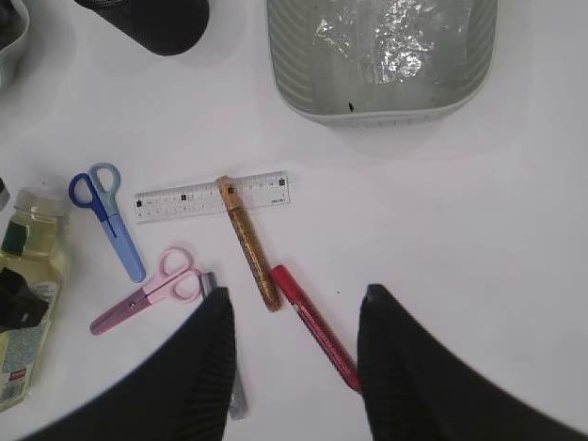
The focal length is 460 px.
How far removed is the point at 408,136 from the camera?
0.389 metres

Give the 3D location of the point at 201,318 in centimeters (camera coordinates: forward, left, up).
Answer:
(9.8, 1.9, -2.0)

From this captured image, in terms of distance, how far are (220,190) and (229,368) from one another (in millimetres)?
319

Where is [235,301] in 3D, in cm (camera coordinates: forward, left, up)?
(42.7, 5.3, -7.4)

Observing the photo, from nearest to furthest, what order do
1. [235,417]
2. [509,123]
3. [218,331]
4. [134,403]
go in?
[134,403] < [218,331] < [509,123] < [235,417]

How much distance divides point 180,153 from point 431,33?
249mm

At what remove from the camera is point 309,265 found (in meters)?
0.410

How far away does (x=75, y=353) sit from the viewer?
47.0cm

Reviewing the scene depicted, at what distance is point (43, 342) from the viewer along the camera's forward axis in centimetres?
45.6

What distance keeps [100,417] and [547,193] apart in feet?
1.236

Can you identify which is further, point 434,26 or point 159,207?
point 159,207

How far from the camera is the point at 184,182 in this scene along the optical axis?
0.441m

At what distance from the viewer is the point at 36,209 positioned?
45.1 centimetres

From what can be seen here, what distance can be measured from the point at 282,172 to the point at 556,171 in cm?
22.3

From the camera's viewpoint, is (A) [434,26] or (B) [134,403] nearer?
(B) [134,403]

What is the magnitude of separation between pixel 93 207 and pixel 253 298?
0.185 meters

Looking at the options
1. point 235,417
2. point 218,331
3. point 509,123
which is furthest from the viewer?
point 235,417

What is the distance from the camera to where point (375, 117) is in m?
0.312

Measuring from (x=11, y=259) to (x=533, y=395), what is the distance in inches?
17.89

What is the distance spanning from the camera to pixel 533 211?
36.6 cm

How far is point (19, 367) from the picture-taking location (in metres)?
0.423

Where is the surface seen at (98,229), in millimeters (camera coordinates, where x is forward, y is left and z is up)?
(463, 194, -9)

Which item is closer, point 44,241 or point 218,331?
point 218,331
